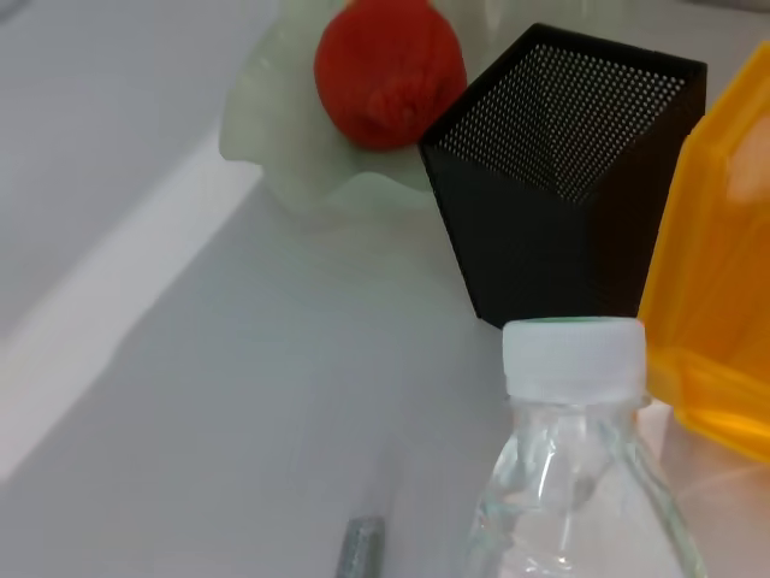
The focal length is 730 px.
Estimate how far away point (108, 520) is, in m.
0.327
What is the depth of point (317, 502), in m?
0.303
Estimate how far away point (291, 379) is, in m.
0.347
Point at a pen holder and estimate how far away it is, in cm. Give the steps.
Position in the image: (566, 180)
Opposite edges: (494, 327), (592, 36)
Span in pixels = √((592 − 494)² + (327 − 36)²) = 307 px
Physical span ≈ 12.8 cm
Depth = focal length × physical span / span in pixels = 730 × 12.8 / 307 = 30.4 cm
